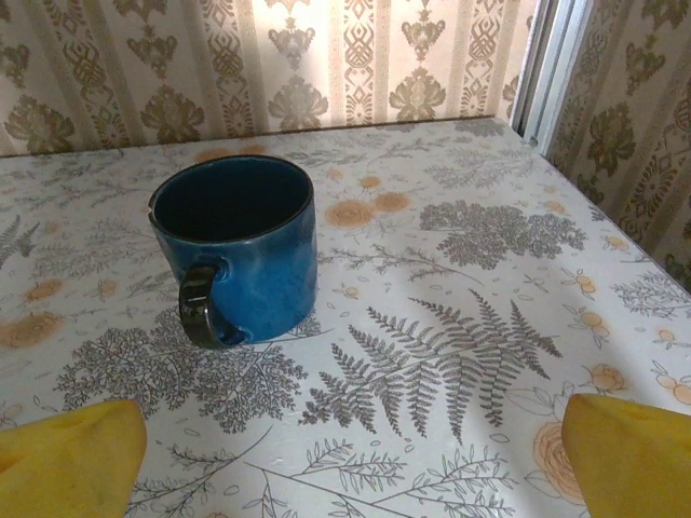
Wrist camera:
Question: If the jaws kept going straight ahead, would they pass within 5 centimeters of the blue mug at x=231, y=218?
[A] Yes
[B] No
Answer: [B] No

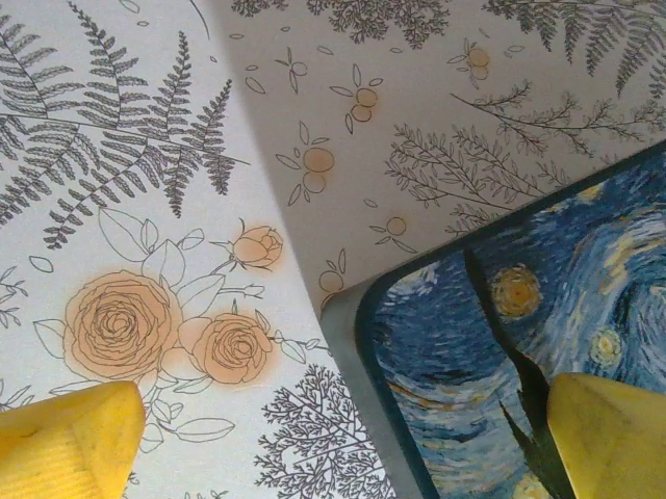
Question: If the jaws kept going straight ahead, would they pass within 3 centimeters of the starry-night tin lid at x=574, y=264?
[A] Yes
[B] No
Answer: [B] No

